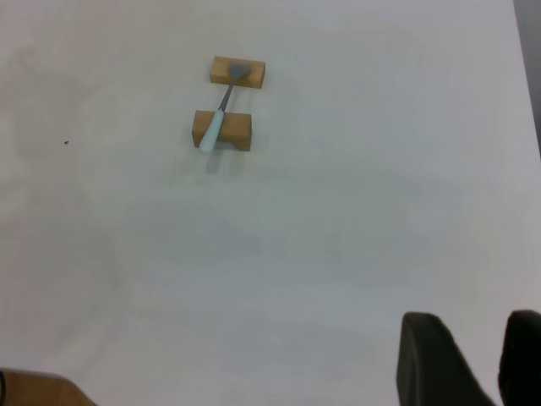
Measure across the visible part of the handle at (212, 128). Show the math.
Physical span ≈ 4.7 cm
Endpoints: (204, 152), (219, 110)
Span in the image = √((219 - 204)² + (152 - 110)²) = 45 px
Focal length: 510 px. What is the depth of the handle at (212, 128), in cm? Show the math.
Distance from the camera = focal length · physical span / span in the image = 510 · 4.7 / 45 = 53.3 cm
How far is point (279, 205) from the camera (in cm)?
51.8
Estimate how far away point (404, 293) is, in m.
0.48
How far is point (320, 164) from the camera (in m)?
0.54
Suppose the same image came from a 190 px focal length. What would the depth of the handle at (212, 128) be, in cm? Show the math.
Distance from the camera = focal length · physical span / span in the image = 190 · 4.7 / 45 = 19.8 cm
